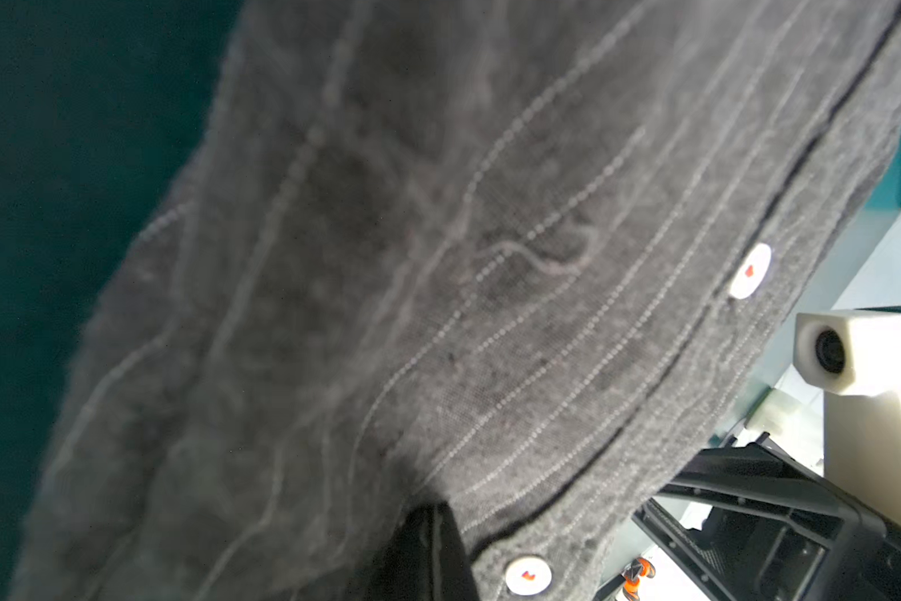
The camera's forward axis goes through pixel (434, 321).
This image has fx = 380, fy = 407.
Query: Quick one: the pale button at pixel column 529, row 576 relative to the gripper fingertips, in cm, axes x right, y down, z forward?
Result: (3.2, 2.7, 2.9)
